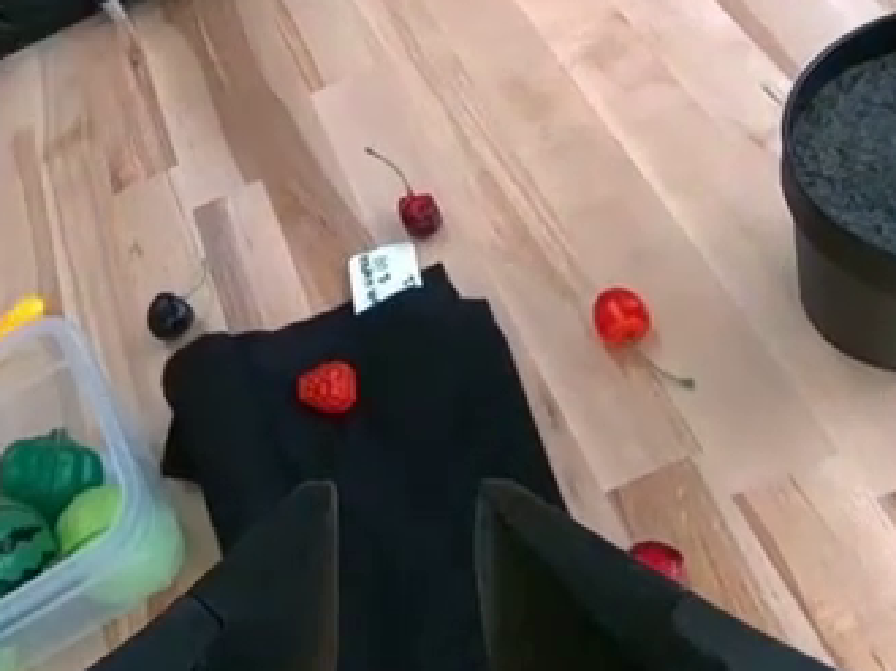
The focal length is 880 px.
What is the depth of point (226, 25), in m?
0.588
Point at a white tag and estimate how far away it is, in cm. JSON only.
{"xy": [386, 267], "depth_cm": 45.0}
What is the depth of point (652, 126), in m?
0.453
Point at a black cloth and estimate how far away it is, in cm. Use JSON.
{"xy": [435, 433], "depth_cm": 39.2}
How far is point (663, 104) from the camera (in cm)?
45.7
